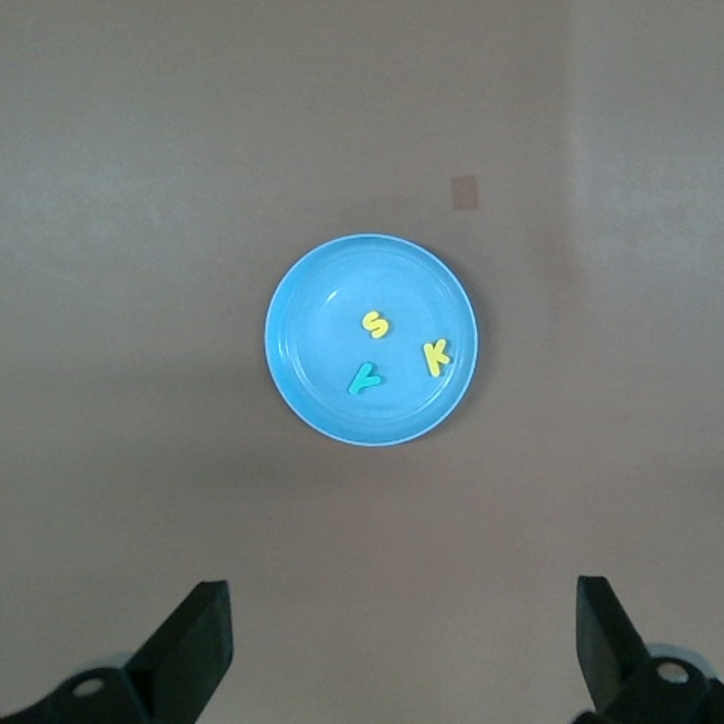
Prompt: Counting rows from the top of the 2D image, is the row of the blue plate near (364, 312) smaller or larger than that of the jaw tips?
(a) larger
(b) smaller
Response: (b) smaller

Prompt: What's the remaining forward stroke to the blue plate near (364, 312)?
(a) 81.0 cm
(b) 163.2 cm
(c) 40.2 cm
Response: (c) 40.2 cm

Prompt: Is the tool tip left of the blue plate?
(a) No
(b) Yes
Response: (a) No

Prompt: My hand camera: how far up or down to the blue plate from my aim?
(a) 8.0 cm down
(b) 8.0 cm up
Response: (b) 8.0 cm up

